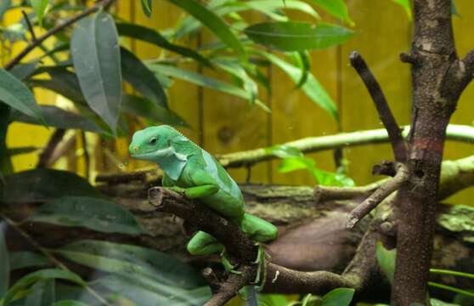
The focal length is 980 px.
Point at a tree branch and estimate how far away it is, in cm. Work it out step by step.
Location: (380, 106)
Endpoints: (354, 51), (405, 160)
Size in the image = √((405 − 354)² + (160 − 51)²) = 120 px
Actual size ≈ 9.8 cm
Depth = focal length × actual size ÷ size in the image = 980 × 9.8 ÷ 120 = 80.0 cm
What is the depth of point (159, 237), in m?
0.982
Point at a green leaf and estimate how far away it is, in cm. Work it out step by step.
Location: (132, 262)
Endpoints: (56, 250), (200, 277)
Size in the image = √((200 − 56)² + (277 − 250)²) = 147 px
Actual size ≈ 13.6 cm
Depth = focal length × actual size ÷ size in the image = 980 × 13.6 ÷ 147 = 90.7 cm
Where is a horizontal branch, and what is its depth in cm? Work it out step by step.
Location: (378, 195)
Endpoints: (346, 225), (407, 169)
Size in the image = √((407 − 346)² + (225 − 169)²) = 83 px
Actual size ≈ 6.0 cm
Depth = focal length × actual size ÷ size in the image = 980 × 6.0 ÷ 83 = 70.8 cm
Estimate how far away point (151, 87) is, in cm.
103.3
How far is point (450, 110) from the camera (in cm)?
80.2
